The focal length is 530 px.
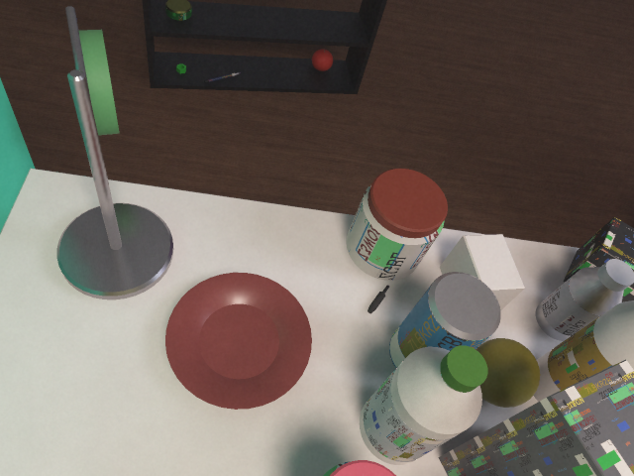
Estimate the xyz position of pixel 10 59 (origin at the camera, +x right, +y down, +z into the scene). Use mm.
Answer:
(-1080, -626, 1831)

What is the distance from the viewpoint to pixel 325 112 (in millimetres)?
1981

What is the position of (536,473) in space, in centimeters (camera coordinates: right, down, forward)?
(15.5, 16.7, 37.5)

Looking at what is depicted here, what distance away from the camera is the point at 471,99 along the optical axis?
2187mm

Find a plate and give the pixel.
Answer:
(238, 340)

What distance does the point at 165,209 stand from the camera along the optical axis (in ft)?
1.959

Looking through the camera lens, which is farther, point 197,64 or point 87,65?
point 197,64

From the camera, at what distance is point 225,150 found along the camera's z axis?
1785 millimetres

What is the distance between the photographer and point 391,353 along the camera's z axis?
540mm

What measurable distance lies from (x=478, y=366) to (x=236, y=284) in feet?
0.879

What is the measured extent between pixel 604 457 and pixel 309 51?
2063mm

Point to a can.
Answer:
(448,316)

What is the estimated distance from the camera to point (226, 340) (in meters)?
0.520

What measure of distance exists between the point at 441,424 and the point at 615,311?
192 mm

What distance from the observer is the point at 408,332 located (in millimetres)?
497

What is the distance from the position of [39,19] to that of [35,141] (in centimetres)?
62.8

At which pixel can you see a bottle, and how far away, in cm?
(424,404), 39.0 cm

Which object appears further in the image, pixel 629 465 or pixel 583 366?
pixel 583 366

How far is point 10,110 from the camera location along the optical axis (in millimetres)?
532

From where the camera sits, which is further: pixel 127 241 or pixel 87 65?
pixel 127 241
